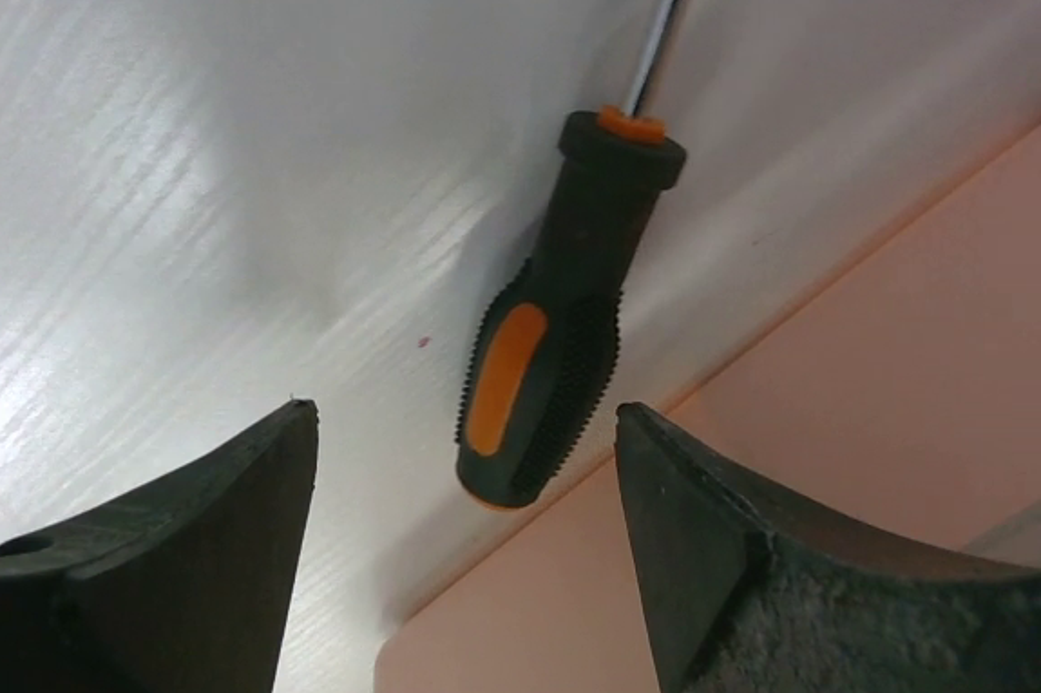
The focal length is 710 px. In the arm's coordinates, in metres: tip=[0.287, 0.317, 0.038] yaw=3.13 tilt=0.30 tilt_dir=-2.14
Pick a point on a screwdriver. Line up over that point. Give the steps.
Screwdriver: at (544, 359)
Going straight down, the gripper lands at: (446, 334)
Error right in the picture ≈ 0.018 m
Error up in the picture ≈ 0.009 m (measured in the arm's xy plane; from this camera angle, the point appears below the landing spot)
Picture right, in the arm's axes = (cos(yaw), sin(yaw)) = (cos(3.13), sin(3.13)) = (-1.000, 0.012)
Picture up, in the arm's axes = (-sin(yaw), cos(yaw)) = (-0.012, -1.000)
Move = error right * picture right + error up * picture up = 0.018 * (-1.000, 0.012) + 0.009 * (-0.012, -1.000) = (-0.018, -0.009) m
Target = tip + move = (0.287, 0.317) + (-0.018, -0.009) = (0.269, 0.308) m
Length of the move = sqrt((-0.018)^2 + (-0.009)^2) = 0.02012 m
Lined up before moving (within 0.02 m)? 0.02012 >= 0.02, so no
